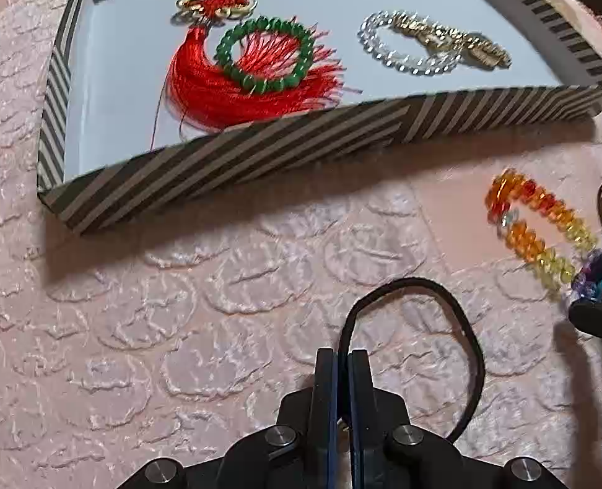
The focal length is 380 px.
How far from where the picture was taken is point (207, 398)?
124mm

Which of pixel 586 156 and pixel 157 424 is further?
pixel 586 156

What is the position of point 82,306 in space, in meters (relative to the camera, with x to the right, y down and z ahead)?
(-0.089, 0.023, 0.135)

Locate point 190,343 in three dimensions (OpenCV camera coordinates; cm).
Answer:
(-4.1, 3.6, 13.2)

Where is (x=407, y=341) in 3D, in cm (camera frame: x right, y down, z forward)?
(4.0, 3.7, 13.6)

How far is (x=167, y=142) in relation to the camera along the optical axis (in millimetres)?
166

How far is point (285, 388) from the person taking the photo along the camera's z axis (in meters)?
0.128

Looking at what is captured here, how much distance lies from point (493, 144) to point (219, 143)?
0.140 m

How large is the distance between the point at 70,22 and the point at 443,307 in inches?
10.07

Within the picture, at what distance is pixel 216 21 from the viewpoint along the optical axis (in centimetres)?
20.4

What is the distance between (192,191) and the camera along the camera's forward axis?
0.149 m

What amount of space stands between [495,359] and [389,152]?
0.103m

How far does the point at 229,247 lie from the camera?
14.8 cm

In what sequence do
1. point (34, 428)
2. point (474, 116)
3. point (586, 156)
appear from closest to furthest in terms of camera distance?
point (34, 428)
point (474, 116)
point (586, 156)

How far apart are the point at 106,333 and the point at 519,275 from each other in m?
0.175

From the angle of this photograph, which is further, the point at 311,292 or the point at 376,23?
the point at 376,23

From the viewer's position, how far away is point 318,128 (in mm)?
139

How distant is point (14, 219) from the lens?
149 mm

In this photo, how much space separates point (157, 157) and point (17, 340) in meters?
0.100

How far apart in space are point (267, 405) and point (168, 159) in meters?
0.092

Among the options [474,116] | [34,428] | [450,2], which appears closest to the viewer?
[34,428]

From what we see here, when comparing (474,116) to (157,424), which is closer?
(157,424)

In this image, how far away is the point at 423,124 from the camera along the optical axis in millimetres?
160
